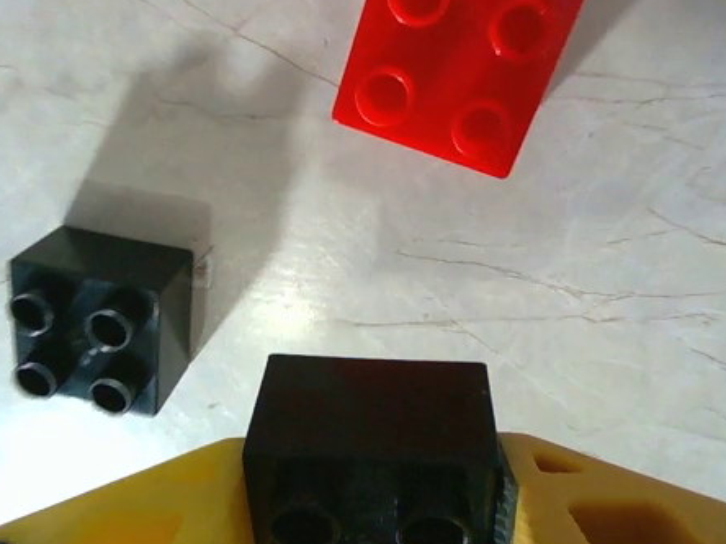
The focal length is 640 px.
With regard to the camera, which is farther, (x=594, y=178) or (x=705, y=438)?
(x=705, y=438)

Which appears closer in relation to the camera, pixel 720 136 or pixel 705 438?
pixel 720 136

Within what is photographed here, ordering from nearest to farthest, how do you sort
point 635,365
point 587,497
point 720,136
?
point 587,497, point 720,136, point 635,365

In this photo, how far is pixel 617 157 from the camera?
0.398 ft

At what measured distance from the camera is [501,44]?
93mm

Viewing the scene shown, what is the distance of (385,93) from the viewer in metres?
0.100

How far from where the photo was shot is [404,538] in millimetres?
84

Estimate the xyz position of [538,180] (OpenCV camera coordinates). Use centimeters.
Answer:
(3.4, -1.8, 12.5)

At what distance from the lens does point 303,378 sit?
9.4 centimetres

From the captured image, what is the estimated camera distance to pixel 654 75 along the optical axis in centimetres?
11.4

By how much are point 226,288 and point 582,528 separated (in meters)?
0.094

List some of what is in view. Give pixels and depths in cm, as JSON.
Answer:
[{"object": "table", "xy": [666, 327], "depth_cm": 13.5}, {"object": "black brick", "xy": [371, 428], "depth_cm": 8.6}]

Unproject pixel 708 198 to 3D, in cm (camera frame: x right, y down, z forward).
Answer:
(6.7, -1.4, 12.2)

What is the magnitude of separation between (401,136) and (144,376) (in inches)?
2.89

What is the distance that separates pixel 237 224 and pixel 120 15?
4.7 cm

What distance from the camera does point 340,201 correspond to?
0.433 feet

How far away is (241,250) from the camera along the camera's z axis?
0.459ft
